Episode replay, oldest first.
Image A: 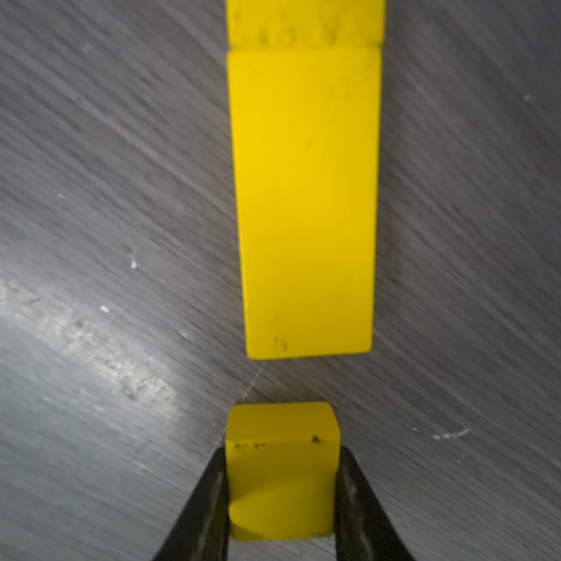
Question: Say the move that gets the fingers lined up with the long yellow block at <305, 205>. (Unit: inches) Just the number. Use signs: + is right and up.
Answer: (0.1, 2.8)

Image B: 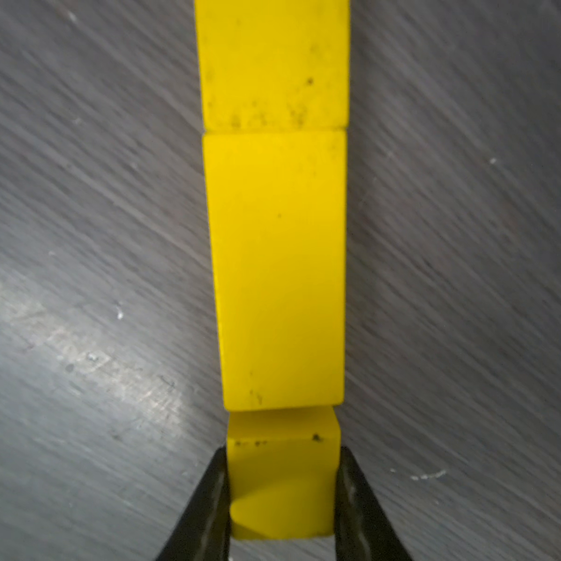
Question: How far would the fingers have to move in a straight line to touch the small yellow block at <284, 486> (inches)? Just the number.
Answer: 0.6

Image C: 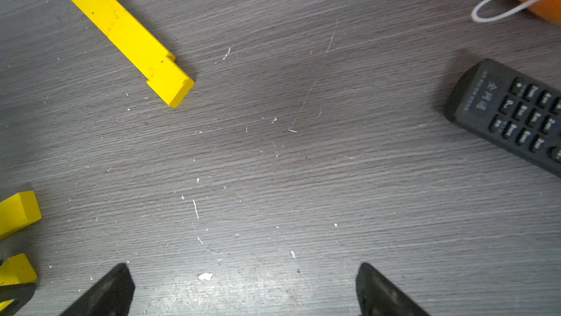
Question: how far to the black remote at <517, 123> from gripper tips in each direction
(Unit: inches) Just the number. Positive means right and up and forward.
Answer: (6.9, 1.2, 3.1)

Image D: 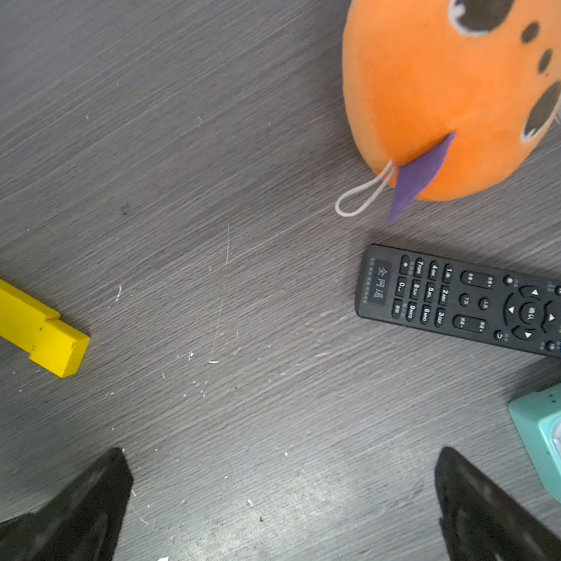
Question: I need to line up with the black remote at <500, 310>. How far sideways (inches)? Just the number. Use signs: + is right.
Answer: 5.0

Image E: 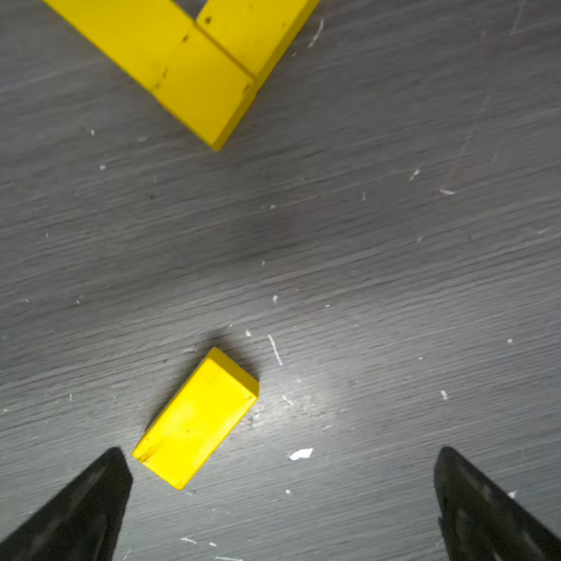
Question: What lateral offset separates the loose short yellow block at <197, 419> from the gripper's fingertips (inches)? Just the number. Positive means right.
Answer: -1.7

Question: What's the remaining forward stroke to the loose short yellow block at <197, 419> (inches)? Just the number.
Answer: 1.6

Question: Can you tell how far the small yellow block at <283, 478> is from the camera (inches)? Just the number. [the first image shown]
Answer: 3.1

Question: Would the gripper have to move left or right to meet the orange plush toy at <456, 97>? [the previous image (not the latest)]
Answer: right

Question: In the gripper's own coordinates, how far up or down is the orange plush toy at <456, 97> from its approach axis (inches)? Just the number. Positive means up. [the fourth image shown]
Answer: 3.7

